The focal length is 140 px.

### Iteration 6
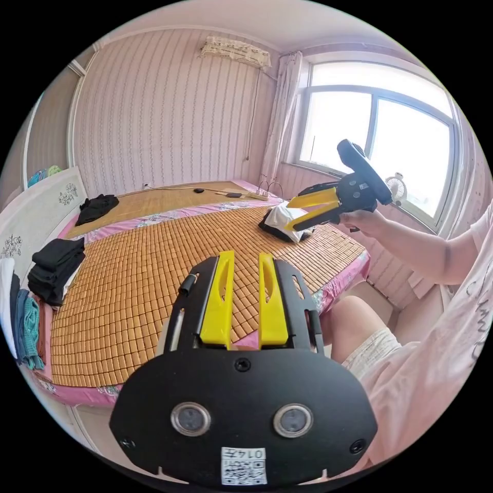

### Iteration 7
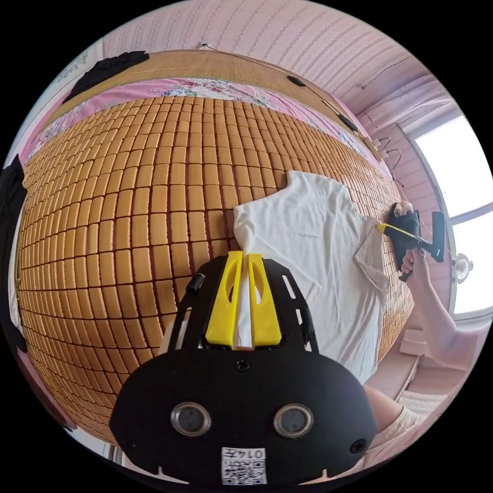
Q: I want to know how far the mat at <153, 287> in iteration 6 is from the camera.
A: The mat at <153, 287> in iteration 6 sits about 0.50 metres away.
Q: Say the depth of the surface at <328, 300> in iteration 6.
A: It's 0.59 metres away.
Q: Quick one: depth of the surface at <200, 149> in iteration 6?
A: Maybe 1.70 metres.
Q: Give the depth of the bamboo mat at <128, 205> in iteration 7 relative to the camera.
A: It's 0.15 metres away.
